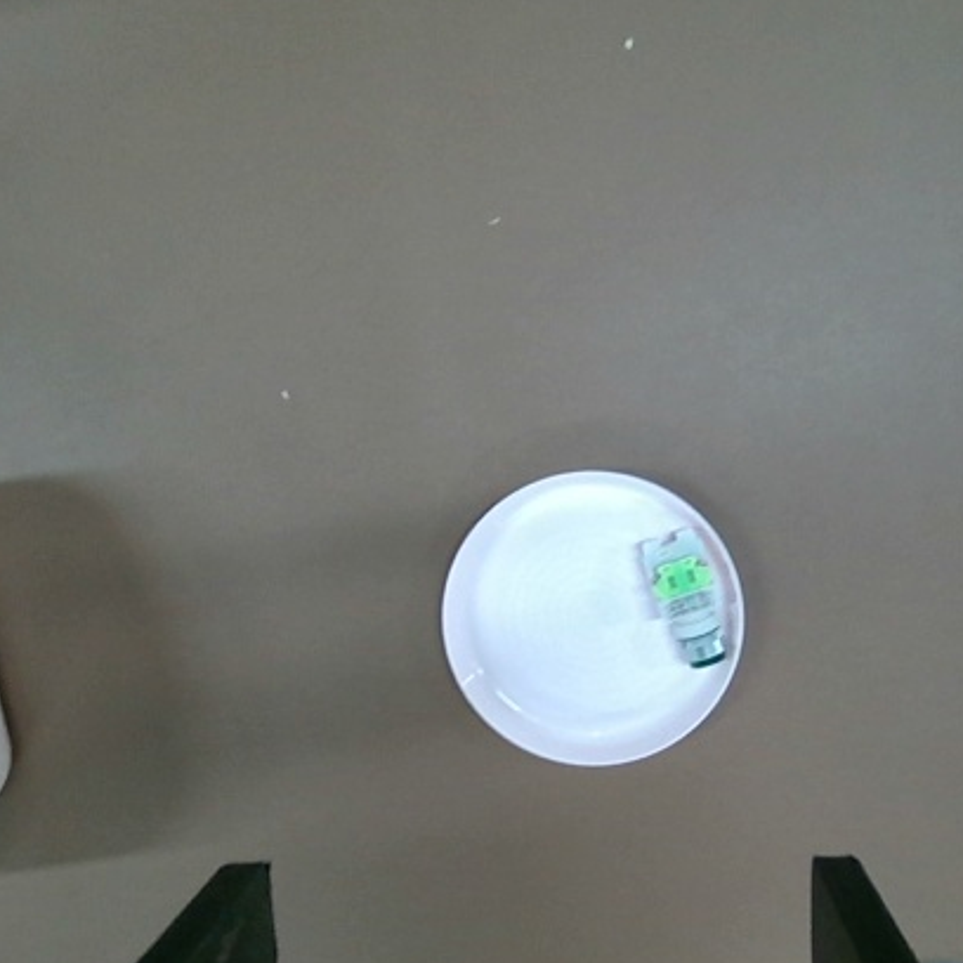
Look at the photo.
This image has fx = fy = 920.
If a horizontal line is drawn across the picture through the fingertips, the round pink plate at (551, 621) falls above it.
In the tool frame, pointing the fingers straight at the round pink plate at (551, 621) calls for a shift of 0.7 in left and 1.4 in down.
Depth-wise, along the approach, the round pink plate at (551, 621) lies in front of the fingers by 16.0 in.
